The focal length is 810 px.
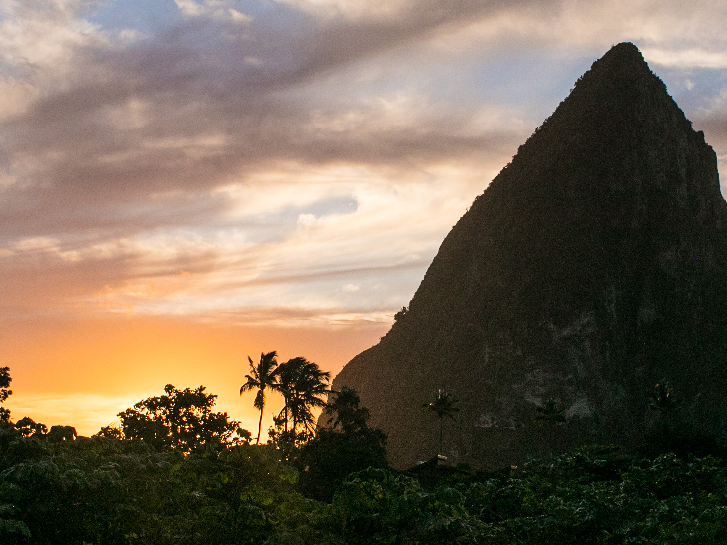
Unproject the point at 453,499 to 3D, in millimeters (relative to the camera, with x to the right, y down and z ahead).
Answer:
(1430, 3593, 12627)

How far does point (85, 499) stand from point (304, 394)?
65686 millimetres

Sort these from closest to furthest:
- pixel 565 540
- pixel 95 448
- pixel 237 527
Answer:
pixel 95 448, pixel 237 527, pixel 565 540

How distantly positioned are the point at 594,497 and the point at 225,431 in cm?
1047

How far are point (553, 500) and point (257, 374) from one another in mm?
59107

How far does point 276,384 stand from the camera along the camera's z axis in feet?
244

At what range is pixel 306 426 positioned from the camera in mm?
68439

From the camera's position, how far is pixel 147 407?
25655 millimetres

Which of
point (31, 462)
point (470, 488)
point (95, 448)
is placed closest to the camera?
point (31, 462)

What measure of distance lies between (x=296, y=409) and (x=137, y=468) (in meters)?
64.9

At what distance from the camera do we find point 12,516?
823 centimetres

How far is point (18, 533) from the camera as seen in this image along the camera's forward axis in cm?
822

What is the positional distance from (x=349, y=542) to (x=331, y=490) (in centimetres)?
2775

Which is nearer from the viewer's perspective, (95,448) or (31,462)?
(31,462)

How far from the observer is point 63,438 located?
10.7 m

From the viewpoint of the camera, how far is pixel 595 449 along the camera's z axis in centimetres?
2655

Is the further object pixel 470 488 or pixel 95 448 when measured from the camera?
pixel 470 488

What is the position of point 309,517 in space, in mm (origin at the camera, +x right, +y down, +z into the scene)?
(-776, 3579, 11732)

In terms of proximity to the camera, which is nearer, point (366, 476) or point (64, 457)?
point (64, 457)

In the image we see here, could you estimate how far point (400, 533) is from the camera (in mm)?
11991

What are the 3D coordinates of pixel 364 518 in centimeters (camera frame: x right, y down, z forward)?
(3, 365, 1187)

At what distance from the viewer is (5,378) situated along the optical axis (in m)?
45.2

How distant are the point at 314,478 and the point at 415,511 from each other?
3136 centimetres
